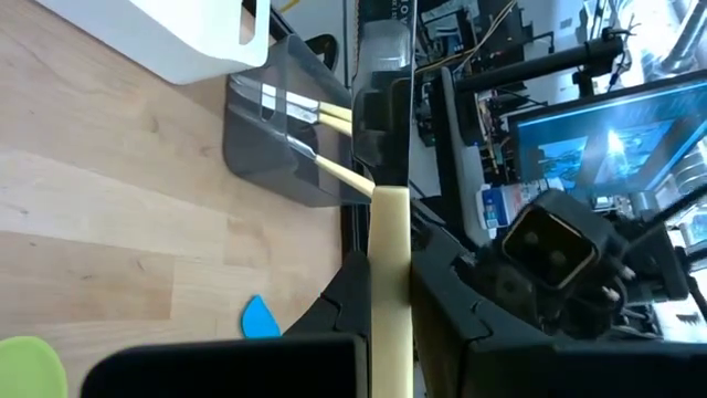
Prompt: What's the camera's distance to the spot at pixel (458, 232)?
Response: 85.7 centimeters

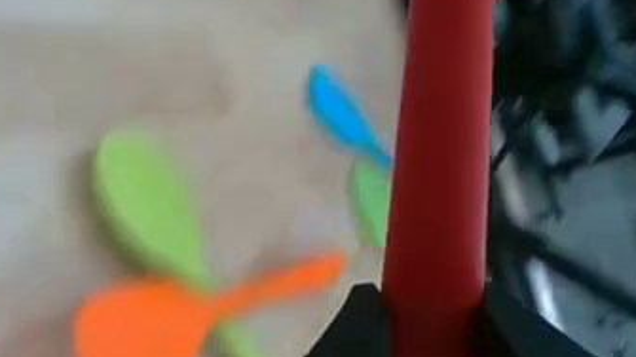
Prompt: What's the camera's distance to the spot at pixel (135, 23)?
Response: 30.7 centimeters

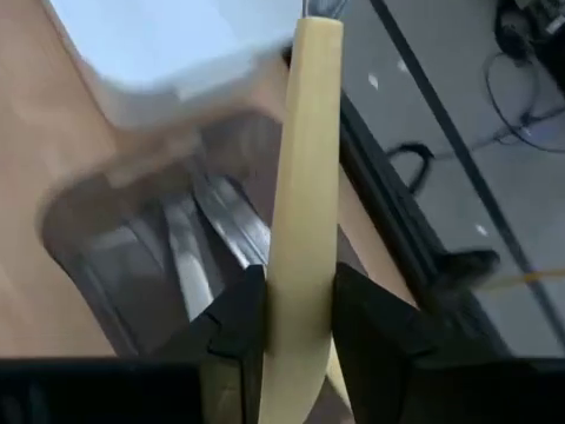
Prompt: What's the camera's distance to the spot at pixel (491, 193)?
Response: 162.0 centimeters

